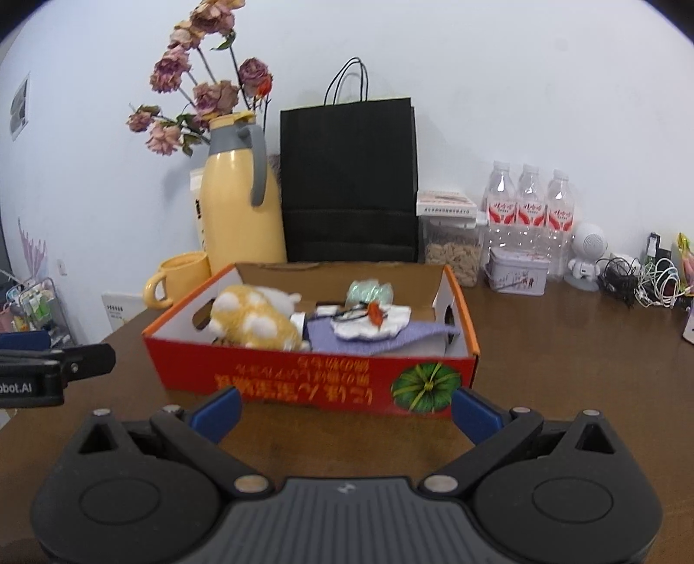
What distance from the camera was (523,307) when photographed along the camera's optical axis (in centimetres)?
46.6

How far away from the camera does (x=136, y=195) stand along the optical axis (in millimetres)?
812

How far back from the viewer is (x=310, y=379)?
0.273 metres

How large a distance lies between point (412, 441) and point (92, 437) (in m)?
0.242

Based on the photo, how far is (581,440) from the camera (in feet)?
0.218

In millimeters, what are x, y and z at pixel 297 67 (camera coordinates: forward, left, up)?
(550, 110, 537)

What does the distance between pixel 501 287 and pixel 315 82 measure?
564 millimetres

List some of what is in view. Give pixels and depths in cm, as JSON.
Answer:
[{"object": "small orange clip", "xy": [375, 310], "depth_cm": 30.9}, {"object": "box", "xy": [303, 377], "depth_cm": 27.4}, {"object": "purple cloth", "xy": [383, 345], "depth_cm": 29.3}]

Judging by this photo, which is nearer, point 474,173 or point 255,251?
point 255,251

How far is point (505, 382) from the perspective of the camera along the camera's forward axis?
31.4cm

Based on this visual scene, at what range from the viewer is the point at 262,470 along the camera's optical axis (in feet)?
0.761

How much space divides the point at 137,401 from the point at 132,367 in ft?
0.272

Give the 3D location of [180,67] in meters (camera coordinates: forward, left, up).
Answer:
(0.383, 0.293, 0.431)

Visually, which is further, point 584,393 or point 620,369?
point 620,369

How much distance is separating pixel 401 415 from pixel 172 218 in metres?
0.853

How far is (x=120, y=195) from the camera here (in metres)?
0.829

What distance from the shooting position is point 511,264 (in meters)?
0.496

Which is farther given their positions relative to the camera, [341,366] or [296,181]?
[296,181]
